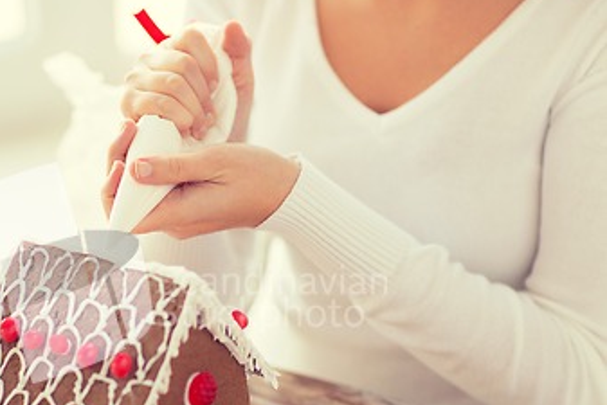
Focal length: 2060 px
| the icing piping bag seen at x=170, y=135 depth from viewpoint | 61.7in |
